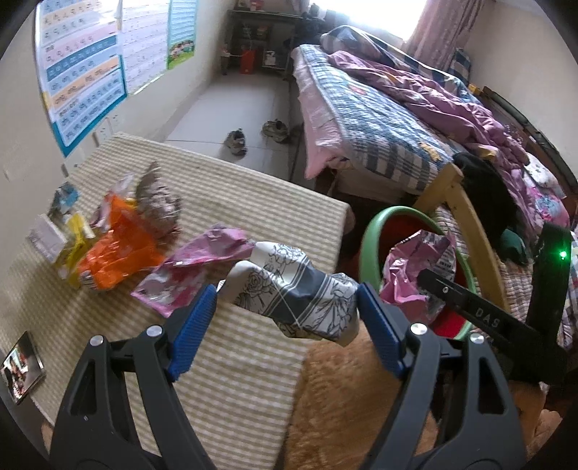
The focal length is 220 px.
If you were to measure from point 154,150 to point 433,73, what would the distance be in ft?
6.733

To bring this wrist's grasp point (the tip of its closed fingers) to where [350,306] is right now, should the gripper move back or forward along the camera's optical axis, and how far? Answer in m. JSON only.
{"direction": "back", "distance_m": 0.018}

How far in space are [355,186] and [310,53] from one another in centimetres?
120.7

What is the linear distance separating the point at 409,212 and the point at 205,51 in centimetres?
178.8

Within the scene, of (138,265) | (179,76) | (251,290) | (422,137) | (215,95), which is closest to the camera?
(251,290)

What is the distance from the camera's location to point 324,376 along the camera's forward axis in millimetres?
178

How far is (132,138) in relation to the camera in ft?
1.230

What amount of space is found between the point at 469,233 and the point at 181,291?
1.604 feet

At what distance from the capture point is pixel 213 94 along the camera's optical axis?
1.481 metres

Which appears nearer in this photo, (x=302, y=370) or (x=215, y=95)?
(x=302, y=370)

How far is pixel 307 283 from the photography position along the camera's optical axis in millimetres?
114

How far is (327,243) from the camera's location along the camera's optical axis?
1.035 feet

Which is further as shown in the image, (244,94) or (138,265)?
(244,94)

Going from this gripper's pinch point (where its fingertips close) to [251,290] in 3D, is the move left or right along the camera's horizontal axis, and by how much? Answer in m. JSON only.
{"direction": "left", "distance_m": 0.018}

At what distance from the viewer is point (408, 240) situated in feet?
0.649

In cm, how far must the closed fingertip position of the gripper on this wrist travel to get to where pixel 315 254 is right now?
17.4

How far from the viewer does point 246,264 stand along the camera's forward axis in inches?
4.43

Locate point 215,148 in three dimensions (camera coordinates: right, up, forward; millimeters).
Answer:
(-384, 413, 1079)

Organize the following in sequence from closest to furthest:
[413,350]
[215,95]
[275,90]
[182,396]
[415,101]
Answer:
[413,350] < [182,396] < [415,101] < [215,95] < [275,90]

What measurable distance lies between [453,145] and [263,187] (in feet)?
2.871

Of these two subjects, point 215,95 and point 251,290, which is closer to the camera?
point 251,290

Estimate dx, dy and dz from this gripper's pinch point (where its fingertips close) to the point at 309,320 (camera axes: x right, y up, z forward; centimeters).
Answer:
(1.1, -1.2, -2.6)

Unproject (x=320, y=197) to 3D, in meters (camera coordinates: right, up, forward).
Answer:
(0.055, 0.048, 0.365)

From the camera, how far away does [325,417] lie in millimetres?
146

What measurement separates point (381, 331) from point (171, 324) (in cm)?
8.9

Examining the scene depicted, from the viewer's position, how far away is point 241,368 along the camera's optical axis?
0.200m

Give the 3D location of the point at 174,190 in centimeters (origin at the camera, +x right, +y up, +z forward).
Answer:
(-18.0, 5.8, 31.7)
